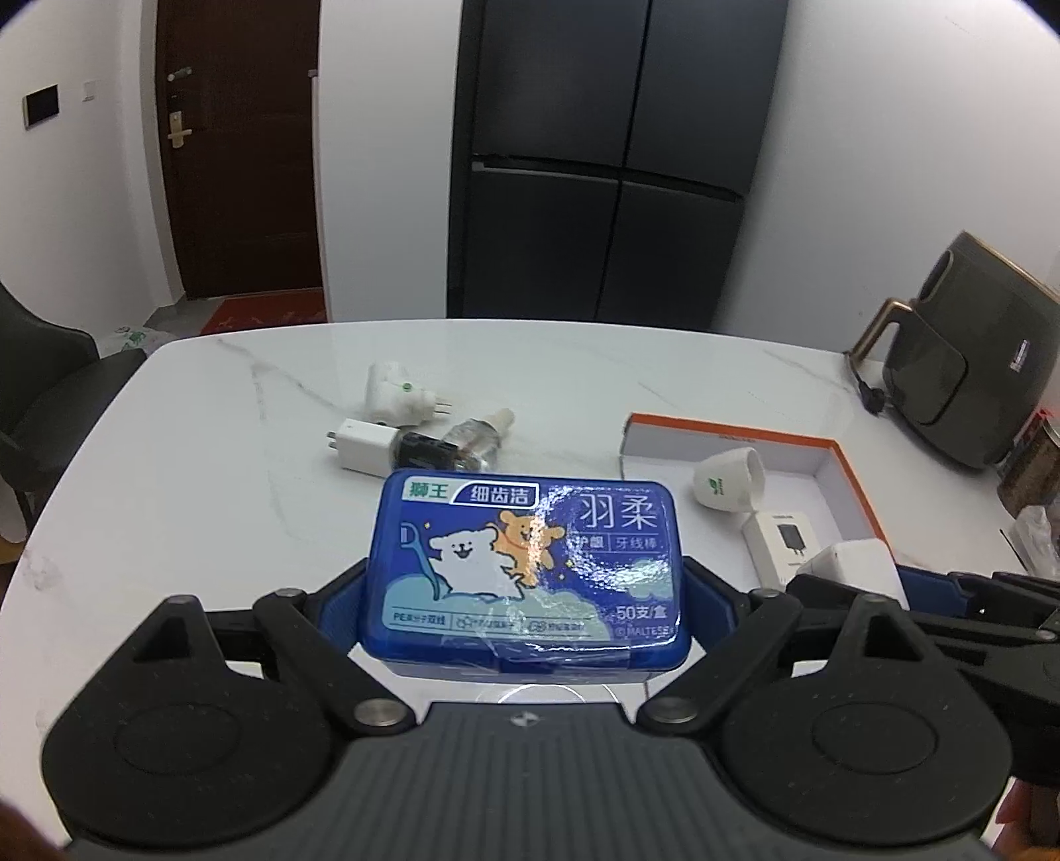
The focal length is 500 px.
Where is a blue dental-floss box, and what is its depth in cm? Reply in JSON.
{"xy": [527, 563], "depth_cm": 12.6}
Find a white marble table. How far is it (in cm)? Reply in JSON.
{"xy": [199, 497], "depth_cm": 36.7}
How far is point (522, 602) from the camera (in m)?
0.12
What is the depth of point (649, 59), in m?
0.95
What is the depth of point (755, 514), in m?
0.38
